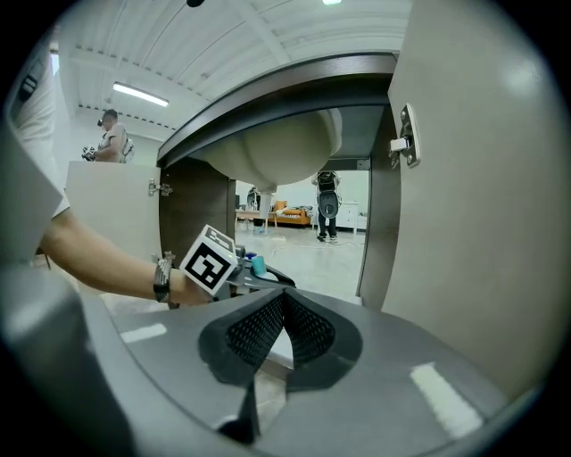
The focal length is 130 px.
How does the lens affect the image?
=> The wide fisheye lens curves the scene and leaves dark corners.
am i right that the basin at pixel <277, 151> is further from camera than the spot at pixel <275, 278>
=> Yes
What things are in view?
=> An open cabinet with a basin above it, gripper jaws, an arm with a wristband, a cube with a black-and-white marker, and people in the room.
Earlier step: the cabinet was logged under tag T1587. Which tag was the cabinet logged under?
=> The cabinet was logged under tag T1587.
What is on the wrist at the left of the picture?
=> It is a dark band, like a watch or bracelet.
